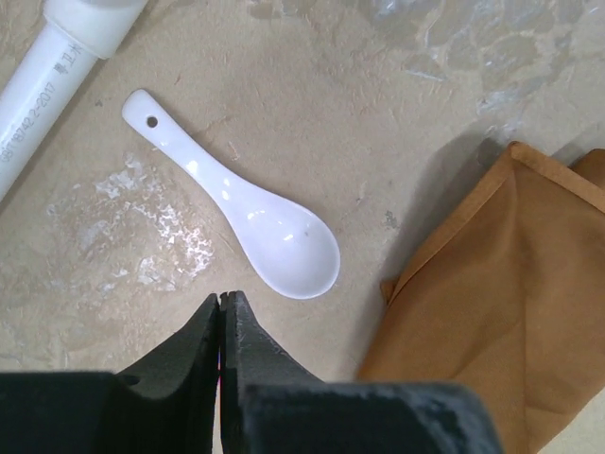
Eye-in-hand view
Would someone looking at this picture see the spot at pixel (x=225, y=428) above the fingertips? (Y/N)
N.
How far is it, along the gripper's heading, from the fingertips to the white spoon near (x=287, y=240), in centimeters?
Around 5.6 cm forward.
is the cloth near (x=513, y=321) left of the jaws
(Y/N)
N.
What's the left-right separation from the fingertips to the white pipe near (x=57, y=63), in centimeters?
Looks like 7.6 cm left.
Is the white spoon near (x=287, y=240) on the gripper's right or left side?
Right, that's it.
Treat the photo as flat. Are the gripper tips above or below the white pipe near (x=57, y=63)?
In the photo, the gripper tips are below the white pipe near (x=57, y=63).
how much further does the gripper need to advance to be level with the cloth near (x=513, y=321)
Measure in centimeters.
Estimated 2.0 cm.
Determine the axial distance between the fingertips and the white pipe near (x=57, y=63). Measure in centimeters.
Still 9.2 cm.
